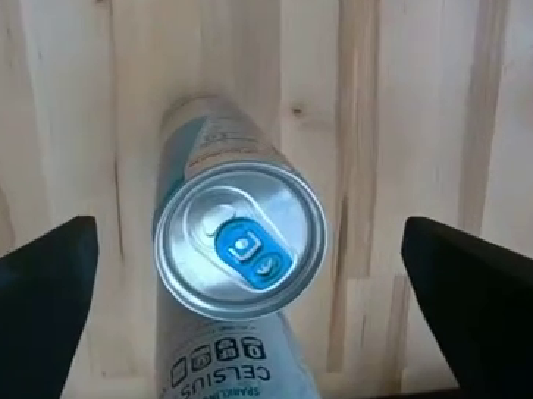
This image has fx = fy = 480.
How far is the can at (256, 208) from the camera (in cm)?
14.2
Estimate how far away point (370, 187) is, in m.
0.287
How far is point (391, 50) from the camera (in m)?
0.266
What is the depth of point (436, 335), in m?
0.094
